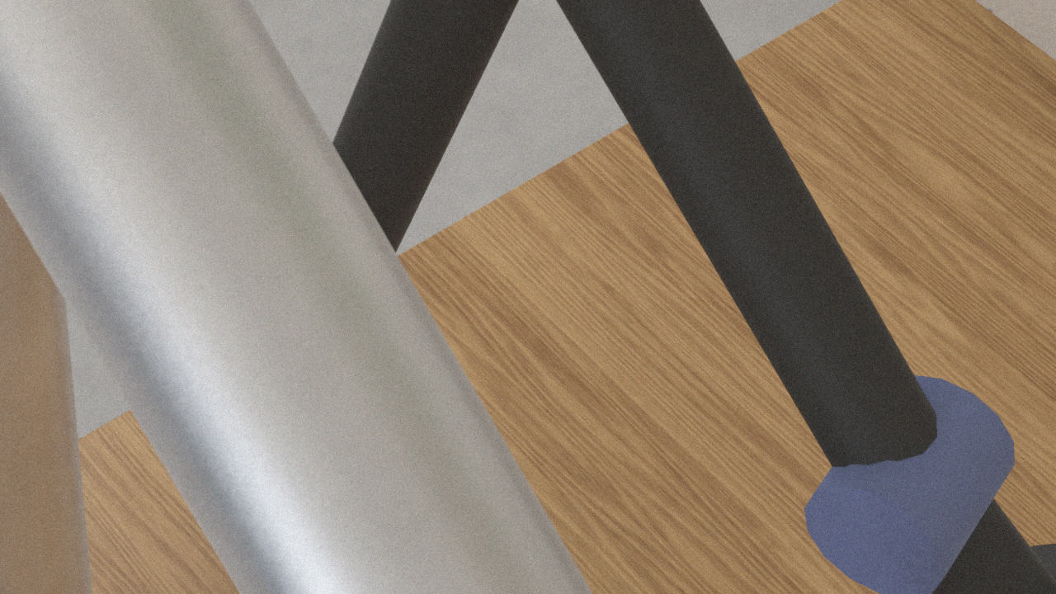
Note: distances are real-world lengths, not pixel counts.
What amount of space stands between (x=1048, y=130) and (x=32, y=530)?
820 millimetres

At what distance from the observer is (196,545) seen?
1.175 metres

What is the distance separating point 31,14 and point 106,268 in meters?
0.049

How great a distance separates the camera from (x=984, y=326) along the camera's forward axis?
4.193 ft

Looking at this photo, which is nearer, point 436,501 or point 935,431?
point 436,501

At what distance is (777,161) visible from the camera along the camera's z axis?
2.495 feet

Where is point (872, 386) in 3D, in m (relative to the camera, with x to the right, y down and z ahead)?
(0.115, 0.030, 0.780)

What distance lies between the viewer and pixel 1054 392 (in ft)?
4.098

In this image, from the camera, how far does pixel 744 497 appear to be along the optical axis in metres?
1.200

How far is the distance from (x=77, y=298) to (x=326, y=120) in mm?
1822

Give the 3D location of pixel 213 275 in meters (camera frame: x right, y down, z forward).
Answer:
(-0.059, -0.004, 0.437)

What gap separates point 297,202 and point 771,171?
1.113 ft

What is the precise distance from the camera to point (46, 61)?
43.2cm

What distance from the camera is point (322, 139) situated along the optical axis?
0.461m

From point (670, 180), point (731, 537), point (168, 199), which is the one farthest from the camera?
point (731, 537)

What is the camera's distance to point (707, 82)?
0.746 meters

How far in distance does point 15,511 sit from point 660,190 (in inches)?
27.09

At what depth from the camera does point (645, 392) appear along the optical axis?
4.081 ft

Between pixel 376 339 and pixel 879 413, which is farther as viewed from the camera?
pixel 879 413

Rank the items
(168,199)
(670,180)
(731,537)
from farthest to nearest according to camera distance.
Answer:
(731,537) > (670,180) > (168,199)

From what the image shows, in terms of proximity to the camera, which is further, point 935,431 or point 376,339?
point 935,431

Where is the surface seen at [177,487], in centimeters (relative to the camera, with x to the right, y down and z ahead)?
(-7.0, 3.8, 46.6)

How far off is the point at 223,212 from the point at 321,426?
4.4 cm
